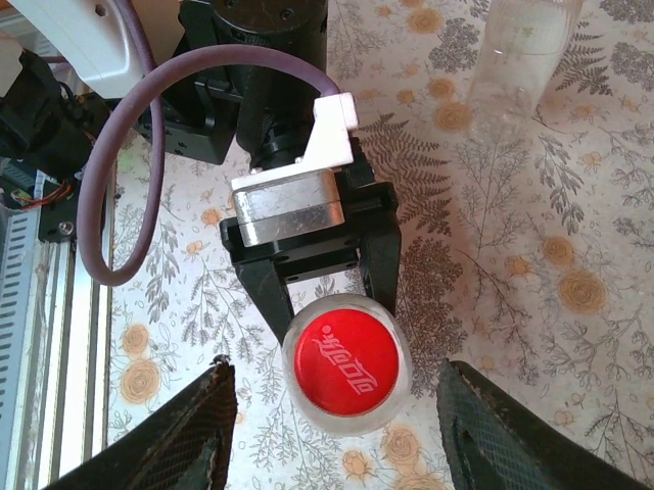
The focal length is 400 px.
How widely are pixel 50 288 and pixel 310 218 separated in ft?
1.246

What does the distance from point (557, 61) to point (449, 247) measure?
0.172 metres

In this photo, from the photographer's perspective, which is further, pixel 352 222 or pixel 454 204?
pixel 454 204

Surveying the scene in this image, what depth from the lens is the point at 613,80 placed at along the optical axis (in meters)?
0.413

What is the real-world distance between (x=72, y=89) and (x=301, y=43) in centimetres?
47.8

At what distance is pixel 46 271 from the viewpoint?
0.422 meters

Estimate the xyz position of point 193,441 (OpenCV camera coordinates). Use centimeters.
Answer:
(-2.4, 3.4, 7.1)

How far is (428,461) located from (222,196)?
32.0 centimetres

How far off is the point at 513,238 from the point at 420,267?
0.297 ft

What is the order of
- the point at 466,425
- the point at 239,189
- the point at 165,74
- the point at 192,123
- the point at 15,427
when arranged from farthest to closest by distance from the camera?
the point at 15,427 → the point at 192,123 → the point at 239,189 → the point at 165,74 → the point at 466,425

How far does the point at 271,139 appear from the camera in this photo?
0.226 meters

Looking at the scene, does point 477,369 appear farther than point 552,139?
No

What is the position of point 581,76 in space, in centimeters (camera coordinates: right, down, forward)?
(27.1, -18.5, 42.1)

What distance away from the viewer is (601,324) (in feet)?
1.084

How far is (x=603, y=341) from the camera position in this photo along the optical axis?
325 millimetres

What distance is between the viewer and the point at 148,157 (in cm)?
46.4

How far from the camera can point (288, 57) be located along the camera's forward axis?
0.161 metres

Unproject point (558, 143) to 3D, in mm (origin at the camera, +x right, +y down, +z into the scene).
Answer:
(231, -106, 396)

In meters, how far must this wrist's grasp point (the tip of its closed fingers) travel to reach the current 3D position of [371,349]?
0.020

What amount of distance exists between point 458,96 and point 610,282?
24.0 centimetres

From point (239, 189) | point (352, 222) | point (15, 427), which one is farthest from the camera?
point (15, 427)

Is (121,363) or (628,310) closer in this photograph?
(628,310)

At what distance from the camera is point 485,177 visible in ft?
1.292

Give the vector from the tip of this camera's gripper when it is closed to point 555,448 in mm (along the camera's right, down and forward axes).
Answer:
(30, -4, -41)

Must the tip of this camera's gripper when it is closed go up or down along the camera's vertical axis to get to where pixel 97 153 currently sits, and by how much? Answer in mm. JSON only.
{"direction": "up", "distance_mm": 64}

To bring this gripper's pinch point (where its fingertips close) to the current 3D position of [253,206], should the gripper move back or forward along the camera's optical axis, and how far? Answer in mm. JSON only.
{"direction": "forward", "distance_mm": 70}

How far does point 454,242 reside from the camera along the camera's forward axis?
0.375 metres
